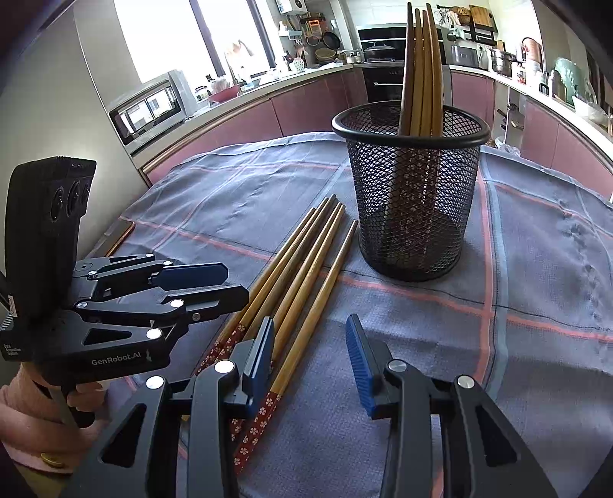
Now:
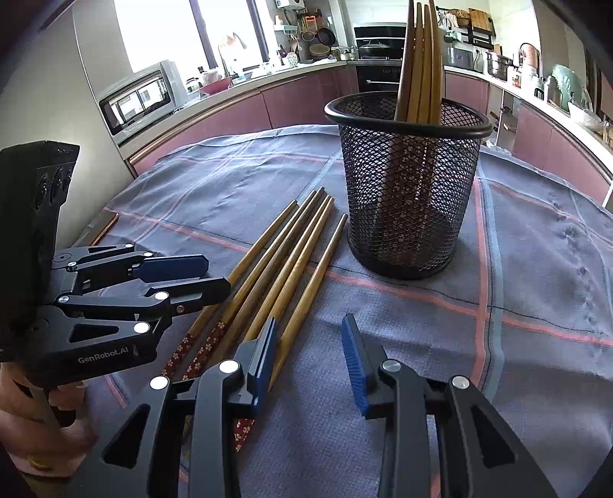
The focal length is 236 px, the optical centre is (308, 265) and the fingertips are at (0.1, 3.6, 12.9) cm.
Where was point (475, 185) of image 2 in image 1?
[481, 187]
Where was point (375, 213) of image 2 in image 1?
[382, 220]
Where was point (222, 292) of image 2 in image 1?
[239, 300]
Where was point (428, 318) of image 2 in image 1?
[434, 318]
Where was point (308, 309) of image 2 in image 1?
[321, 311]
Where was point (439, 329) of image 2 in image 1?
[445, 328]
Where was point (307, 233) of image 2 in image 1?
[320, 239]
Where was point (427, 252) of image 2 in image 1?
[433, 255]
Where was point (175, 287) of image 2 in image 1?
[191, 295]
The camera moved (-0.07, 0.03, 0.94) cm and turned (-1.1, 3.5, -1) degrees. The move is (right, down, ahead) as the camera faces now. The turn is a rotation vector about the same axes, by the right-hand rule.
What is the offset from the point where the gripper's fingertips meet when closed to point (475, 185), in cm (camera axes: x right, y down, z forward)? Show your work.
Same point in image 1: (481, 187)
Lens distortion: too large to triangulate
Estimated depth ≈ 17.7 cm
Right of the camera ≈ 16.3 cm
Down from the camera ≈ -7.8 cm
From the fingertips = (right, down, depth) - fingertips = (16.3, -7.8, 17.7) - (0.1, 3.6, 12.9) = (16.2, -11.4, 4.8) cm
Between the fingers? no
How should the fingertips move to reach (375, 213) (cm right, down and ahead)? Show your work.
Same point in image 1: (382, 220)
Lens distortion: small
Corrected for the turn = (382, 220) rotated by (1.1, -3.5, 1) degrees = (367, 217)
Disparity in x = 367 - 375 = -8 px, too small to triangulate
Estimated depth ≈ 11.9 cm
Right of the camera ≈ 3.6 cm
Down from the camera ≈ -2.8 cm
From the fingertips = (right, down, depth) - fingertips = (3.6, -2.8, 11.9) - (0.1, 3.6, 12.9) = (3.5, -6.4, -1.0) cm
Between the fingers? no
